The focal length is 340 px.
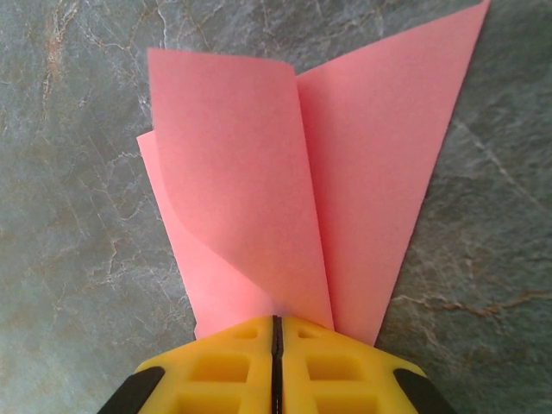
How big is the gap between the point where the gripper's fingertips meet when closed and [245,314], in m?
0.012

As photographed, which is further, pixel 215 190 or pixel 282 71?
pixel 215 190

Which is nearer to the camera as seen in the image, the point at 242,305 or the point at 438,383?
the point at 438,383

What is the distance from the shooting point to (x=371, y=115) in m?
0.063

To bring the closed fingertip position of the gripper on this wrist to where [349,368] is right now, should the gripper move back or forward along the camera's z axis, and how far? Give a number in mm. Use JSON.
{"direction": "back", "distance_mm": 24}

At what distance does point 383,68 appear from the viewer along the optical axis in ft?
0.194

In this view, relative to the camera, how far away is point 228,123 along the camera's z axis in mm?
84

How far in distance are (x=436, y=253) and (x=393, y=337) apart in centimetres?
2.3

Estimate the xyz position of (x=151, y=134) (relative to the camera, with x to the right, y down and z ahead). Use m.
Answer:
(-0.039, -0.021, 0.102)

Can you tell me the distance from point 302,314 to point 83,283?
0.131m

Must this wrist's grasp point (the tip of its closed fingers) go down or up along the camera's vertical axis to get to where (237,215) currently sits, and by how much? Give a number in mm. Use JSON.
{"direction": "up", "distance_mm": 32}

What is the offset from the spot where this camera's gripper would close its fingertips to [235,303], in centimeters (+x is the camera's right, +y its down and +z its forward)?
(-1.4, -0.6, 0.7)

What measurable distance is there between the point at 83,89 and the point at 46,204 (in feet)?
0.257

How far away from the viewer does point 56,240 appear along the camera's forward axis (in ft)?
0.557

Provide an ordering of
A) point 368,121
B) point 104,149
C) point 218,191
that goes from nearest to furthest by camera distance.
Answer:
point 368,121 → point 218,191 → point 104,149

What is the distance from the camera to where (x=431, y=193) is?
0.061 m

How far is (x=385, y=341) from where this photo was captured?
0.248 feet

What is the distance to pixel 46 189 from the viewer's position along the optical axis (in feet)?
0.522

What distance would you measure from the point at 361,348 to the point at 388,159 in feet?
0.130

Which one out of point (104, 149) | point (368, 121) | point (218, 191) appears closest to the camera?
point (368, 121)

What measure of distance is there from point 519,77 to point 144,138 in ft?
0.311

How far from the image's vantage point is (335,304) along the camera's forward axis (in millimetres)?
79

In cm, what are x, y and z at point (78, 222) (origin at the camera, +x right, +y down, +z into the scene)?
(-9.0, 0.8, 14.9)

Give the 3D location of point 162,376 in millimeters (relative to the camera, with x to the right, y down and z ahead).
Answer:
(-21, 31, 60)

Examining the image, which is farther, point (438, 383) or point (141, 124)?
point (141, 124)

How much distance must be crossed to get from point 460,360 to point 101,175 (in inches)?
4.97

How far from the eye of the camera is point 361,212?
0.069 metres
